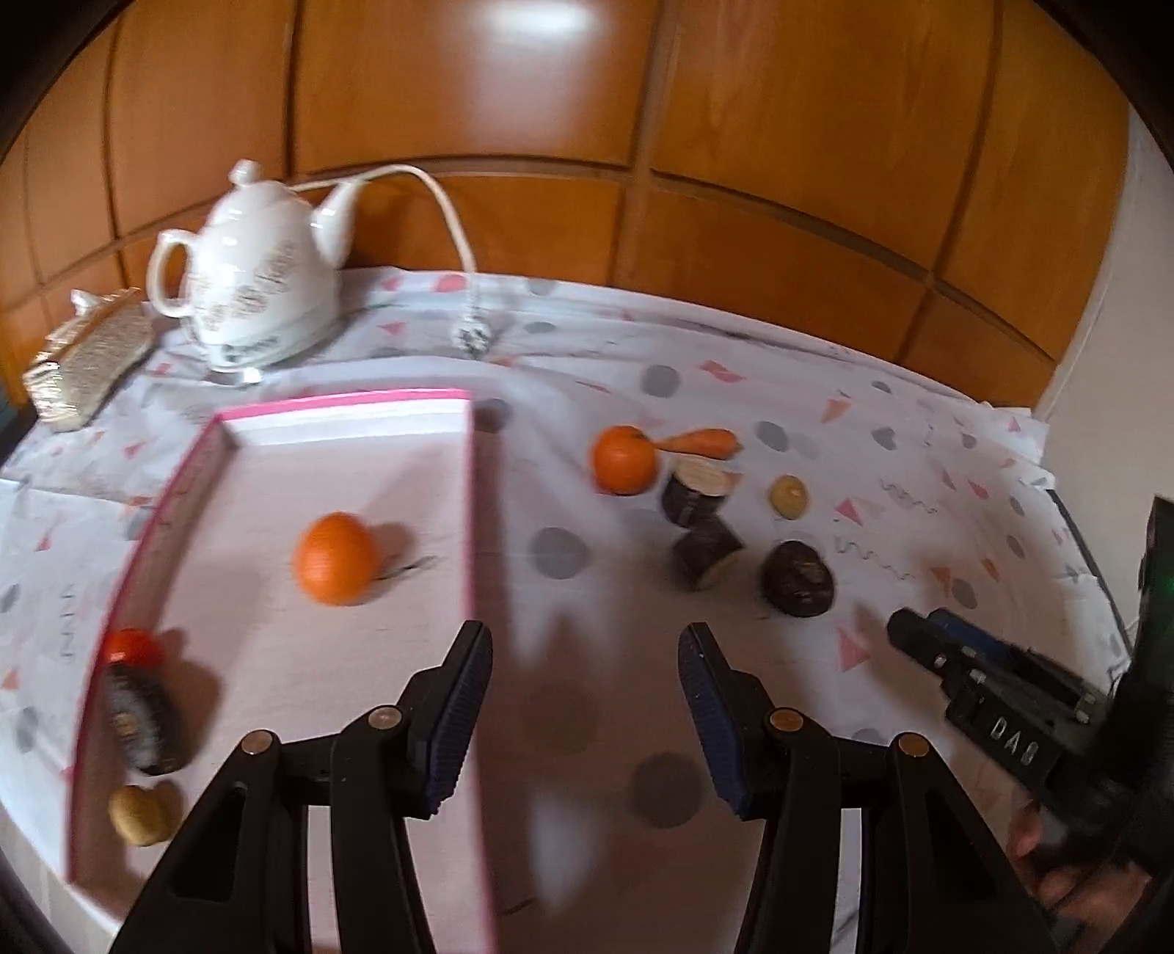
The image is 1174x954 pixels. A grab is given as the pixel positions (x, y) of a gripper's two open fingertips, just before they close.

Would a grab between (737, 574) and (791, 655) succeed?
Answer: No

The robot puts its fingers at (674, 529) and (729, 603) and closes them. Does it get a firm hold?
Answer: Yes

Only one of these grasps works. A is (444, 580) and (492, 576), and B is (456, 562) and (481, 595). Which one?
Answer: A

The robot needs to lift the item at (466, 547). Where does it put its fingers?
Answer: [[444, 521], [492, 520]]

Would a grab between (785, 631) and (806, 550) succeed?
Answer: Yes

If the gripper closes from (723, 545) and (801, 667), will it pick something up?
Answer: No

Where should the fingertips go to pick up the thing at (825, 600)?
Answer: [[750, 548], [839, 625]]

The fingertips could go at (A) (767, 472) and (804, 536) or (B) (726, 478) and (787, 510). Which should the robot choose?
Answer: A

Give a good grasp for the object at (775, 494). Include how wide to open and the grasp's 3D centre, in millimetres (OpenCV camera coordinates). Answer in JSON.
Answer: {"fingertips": [[773, 468], [798, 541]], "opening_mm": 69, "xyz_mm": [133, -6, 276]}

